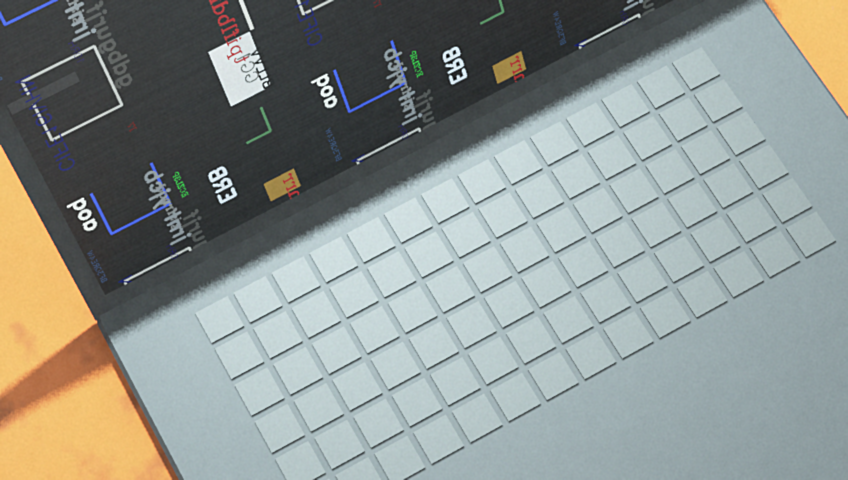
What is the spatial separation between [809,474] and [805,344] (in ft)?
0.190

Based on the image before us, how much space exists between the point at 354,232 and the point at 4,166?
16.9cm

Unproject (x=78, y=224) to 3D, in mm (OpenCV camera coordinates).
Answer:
(-146, -7, 798)

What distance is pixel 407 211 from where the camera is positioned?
84.6 centimetres

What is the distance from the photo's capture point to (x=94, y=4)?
0.742 metres

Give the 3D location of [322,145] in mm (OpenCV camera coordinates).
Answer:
(-45, -42, 831)

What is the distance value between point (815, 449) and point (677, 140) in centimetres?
15.4

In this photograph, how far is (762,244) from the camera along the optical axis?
83.6cm

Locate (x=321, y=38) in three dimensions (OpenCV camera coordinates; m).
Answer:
(-0.043, -0.085, 0.799)

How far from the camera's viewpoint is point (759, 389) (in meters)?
0.812

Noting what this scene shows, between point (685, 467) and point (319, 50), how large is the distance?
0.774 ft

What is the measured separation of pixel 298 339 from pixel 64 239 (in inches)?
4.32

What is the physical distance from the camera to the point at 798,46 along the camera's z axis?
2.907ft

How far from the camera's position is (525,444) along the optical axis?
2.643 feet

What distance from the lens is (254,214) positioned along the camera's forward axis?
2.745 feet

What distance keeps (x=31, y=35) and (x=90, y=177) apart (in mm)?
75

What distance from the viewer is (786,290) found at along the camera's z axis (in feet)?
2.719

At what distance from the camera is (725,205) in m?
0.843

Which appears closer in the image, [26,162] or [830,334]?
[26,162]
